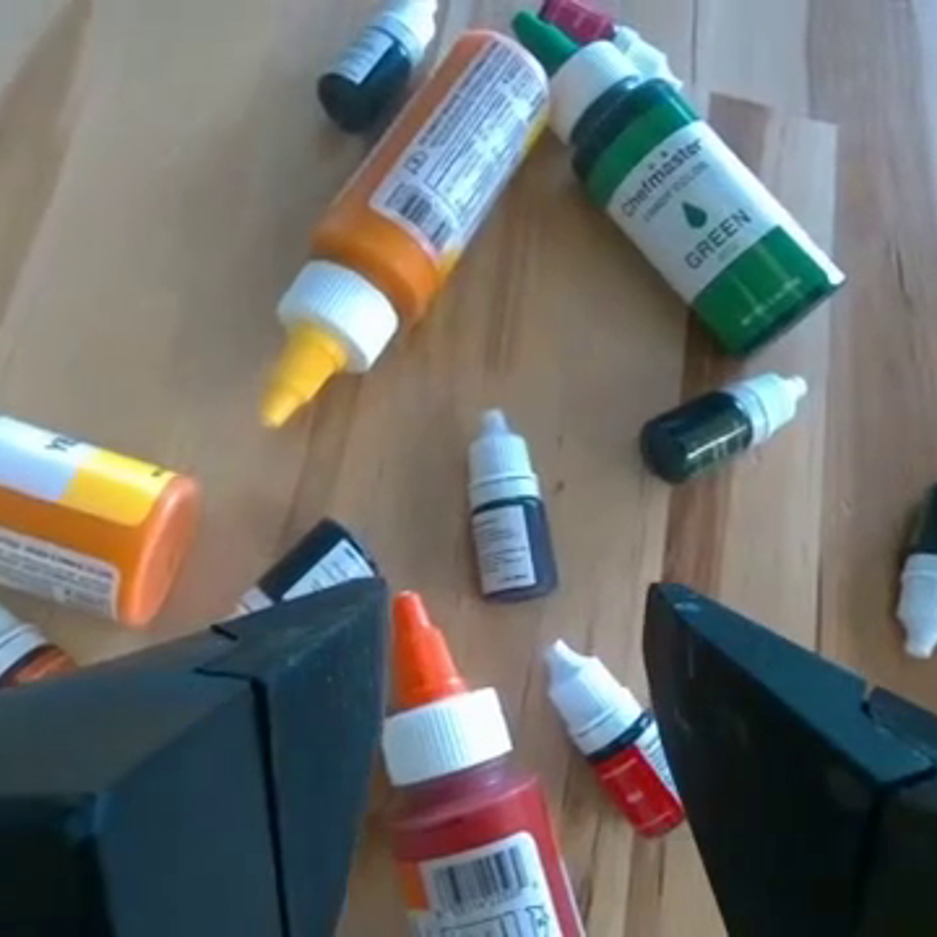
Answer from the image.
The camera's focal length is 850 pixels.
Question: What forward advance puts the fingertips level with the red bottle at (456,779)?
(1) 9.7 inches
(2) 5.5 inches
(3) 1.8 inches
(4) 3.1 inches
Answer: (3) 1.8 inches

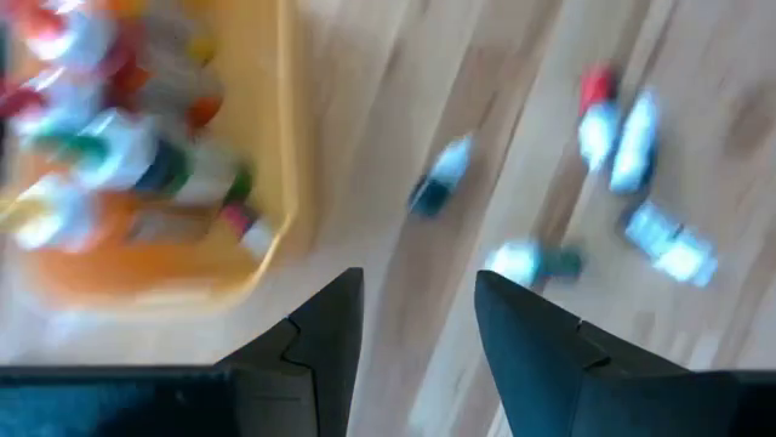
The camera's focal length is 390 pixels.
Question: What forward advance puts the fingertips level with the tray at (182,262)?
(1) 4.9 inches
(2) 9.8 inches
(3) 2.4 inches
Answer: (1) 4.9 inches

